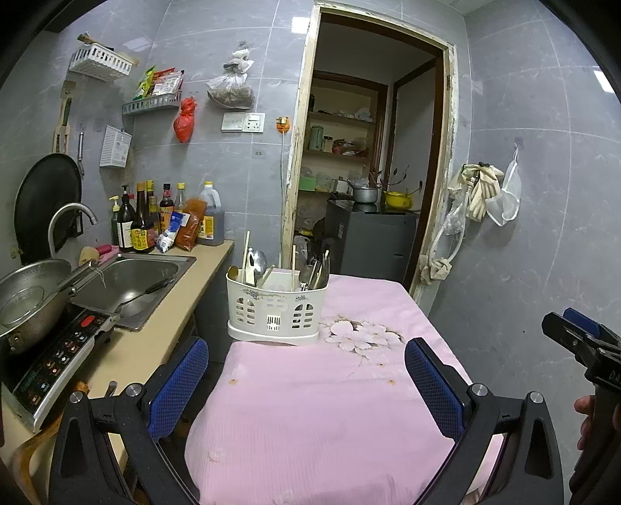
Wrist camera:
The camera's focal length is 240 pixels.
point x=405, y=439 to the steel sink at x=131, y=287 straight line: 36.1 in
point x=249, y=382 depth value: 13.9 in
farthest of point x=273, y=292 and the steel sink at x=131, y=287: The steel sink at x=131, y=287
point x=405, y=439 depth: 10.4 in
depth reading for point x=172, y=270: 28.3 in
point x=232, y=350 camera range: 16.8 in
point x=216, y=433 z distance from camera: 9.9 in
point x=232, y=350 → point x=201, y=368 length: 14.2 in
